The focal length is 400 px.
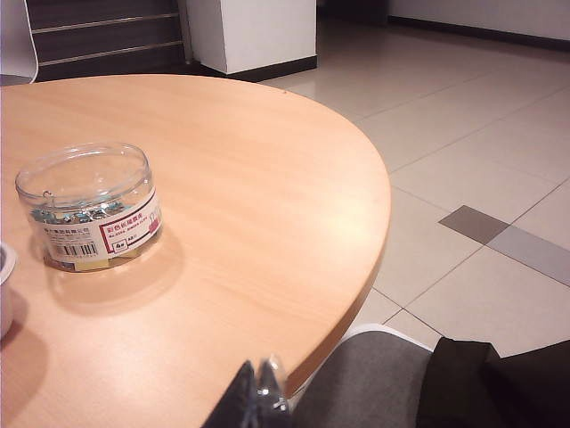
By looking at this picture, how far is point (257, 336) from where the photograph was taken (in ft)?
0.90

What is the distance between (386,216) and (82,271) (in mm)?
271

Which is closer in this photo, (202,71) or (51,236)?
(51,236)

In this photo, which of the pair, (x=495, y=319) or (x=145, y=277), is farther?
(x=495, y=319)

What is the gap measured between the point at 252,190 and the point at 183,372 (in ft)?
0.73

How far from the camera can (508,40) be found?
14.013 ft

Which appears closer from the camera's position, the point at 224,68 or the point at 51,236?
the point at 51,236

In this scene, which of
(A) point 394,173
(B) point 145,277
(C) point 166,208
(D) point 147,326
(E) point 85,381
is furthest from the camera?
(A) point 394,173

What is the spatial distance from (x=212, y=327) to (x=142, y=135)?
375 mm

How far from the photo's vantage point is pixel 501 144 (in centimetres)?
236.4

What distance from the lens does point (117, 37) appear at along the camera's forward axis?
10.193 ft

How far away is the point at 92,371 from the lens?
25.2 centimetres

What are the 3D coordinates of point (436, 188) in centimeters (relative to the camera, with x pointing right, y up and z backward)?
(70.3, 11.5, -194.6)

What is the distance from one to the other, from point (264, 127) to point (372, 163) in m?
0.18

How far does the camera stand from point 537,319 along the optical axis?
125.0cm

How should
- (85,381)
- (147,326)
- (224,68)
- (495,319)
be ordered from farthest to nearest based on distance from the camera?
(224,68) → (495,319) → (147,326) → (85,381)

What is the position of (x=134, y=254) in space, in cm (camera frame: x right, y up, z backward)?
(-13.0, -3.5, -33.7)

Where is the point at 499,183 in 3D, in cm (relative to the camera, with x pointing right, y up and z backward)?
(102.1, 14.4, -198.8)

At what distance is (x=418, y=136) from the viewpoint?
2.48m

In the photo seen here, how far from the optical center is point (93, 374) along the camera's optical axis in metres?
0.25

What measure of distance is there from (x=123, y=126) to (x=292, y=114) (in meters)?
0.25

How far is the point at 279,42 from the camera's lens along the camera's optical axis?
342.4 cm

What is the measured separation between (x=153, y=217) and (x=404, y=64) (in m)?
3.98
